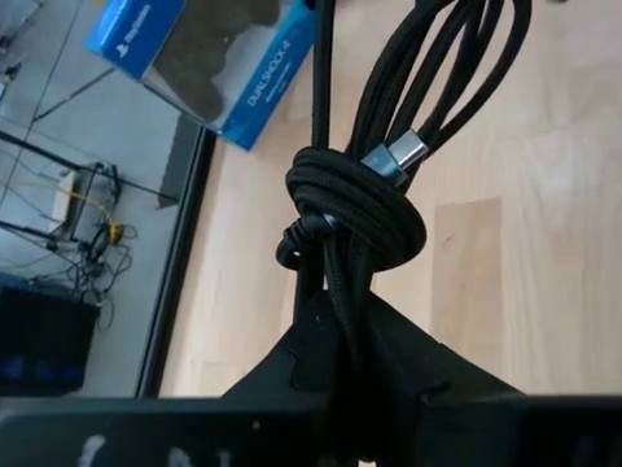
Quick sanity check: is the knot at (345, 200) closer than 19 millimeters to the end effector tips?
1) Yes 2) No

2

